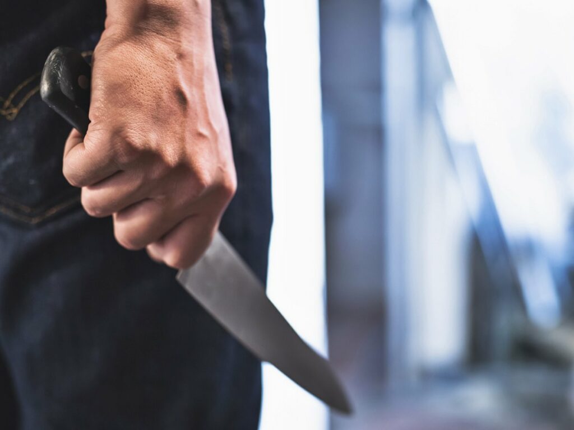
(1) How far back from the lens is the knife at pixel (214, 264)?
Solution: Somewhere near 439 mm.
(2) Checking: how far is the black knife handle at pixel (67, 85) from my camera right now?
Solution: That's 364 mm.
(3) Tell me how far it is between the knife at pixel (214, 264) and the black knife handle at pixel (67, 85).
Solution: Around 130 mm, point to point.
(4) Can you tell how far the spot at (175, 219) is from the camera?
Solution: 394 mm, roughly.
